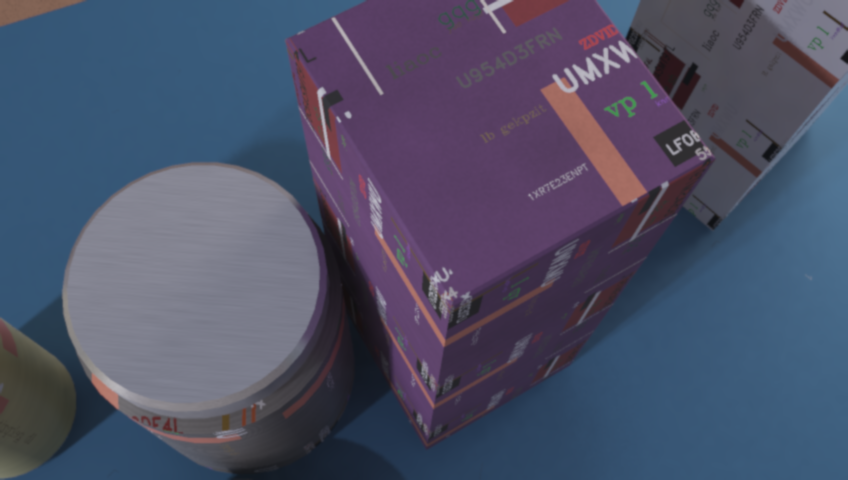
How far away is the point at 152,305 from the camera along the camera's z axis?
28.0 cm

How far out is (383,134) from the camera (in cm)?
21.4

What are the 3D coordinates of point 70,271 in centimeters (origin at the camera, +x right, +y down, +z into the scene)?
(-10.4, 0.9, 28.3)

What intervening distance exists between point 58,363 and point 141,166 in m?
0.095

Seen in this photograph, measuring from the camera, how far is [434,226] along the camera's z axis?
0.676 feet

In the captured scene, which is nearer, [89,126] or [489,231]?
[489,231]

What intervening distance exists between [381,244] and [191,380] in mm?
74

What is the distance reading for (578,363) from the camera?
0.400m

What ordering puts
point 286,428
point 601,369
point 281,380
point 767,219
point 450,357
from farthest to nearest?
1. point 767,219
2. point 601,369
3. point 286,428
4. point 281,380
5. point 450,357

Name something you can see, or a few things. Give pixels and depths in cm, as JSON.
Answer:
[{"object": "box", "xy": [485, 187], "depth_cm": 21.0}]

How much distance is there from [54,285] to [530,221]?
0.880 ft

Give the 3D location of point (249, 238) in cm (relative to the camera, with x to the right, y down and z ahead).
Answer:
(-5.2, 0.0, 28.8)

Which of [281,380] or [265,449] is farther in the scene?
[265,449]

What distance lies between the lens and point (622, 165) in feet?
0.696

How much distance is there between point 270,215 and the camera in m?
0.291

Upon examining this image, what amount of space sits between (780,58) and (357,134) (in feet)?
0.550

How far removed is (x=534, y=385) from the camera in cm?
39.3

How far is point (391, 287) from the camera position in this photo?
260mm
